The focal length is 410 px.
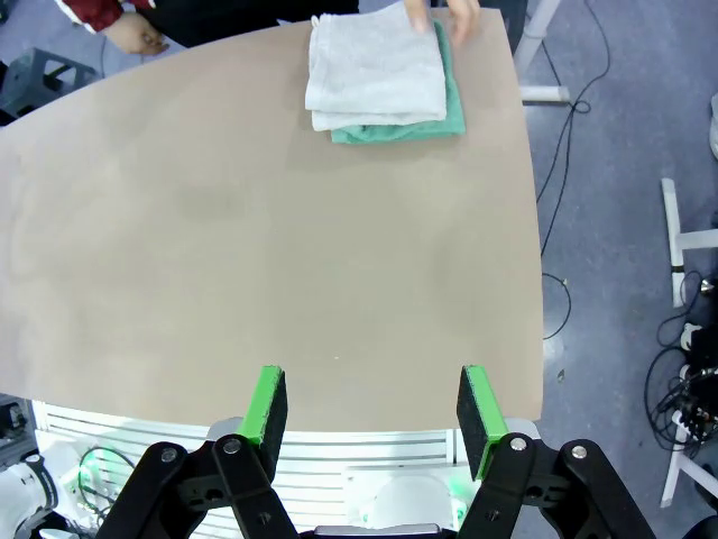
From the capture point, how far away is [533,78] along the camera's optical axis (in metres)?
1.33

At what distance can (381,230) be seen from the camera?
0.52 m

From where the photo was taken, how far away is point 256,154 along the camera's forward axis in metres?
0.54

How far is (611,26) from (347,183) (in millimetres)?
1644

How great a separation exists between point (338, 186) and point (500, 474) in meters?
0.47

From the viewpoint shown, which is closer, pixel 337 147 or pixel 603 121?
pixel 337 147

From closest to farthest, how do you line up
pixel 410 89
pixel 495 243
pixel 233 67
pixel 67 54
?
pixel 410 89 < pixel 495 243 < pixel 233 67 < pixel 67 54

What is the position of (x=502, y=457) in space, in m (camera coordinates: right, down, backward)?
(0.036, 0.045, -0.092)

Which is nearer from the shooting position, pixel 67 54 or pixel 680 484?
pixel 680 484

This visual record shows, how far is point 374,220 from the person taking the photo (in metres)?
0.52

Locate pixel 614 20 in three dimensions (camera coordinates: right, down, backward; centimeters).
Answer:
(110.5, -112.5, -126.6)

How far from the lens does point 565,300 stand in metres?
1.34

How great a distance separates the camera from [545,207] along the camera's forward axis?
4.398 ft

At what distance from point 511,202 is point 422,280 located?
0.15 metres

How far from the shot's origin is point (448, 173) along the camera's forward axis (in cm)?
50.5

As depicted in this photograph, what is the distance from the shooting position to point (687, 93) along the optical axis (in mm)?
1228

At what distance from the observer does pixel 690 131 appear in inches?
48.60

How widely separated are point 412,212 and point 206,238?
28.6 centimetres

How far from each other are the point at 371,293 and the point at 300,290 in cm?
9.5

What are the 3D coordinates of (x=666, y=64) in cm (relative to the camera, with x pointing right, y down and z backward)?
(134.7, -94.2, -123.8)

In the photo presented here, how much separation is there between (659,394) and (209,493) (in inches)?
69.26

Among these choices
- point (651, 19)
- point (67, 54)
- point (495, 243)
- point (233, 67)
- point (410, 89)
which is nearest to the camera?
point (410, 89)

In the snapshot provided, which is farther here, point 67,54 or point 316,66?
point 67,54
